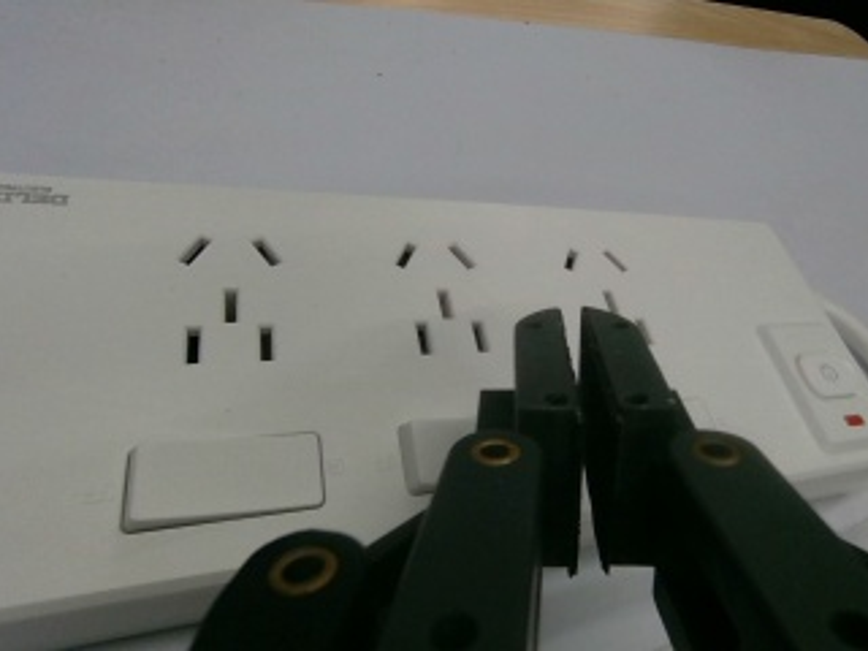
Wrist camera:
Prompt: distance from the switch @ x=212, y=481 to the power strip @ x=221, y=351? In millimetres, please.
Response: about 26mm

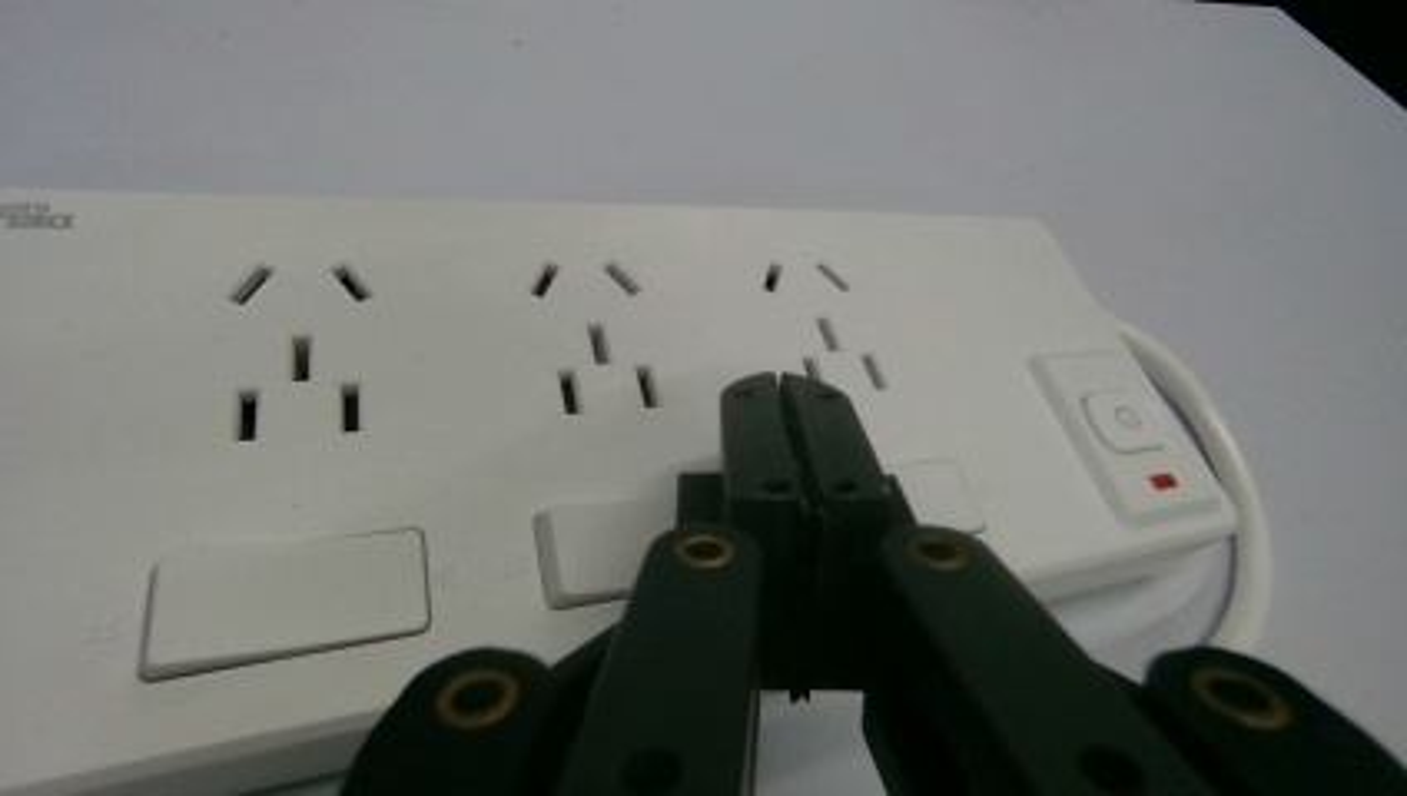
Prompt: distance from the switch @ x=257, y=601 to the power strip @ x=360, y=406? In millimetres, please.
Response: about 29mm

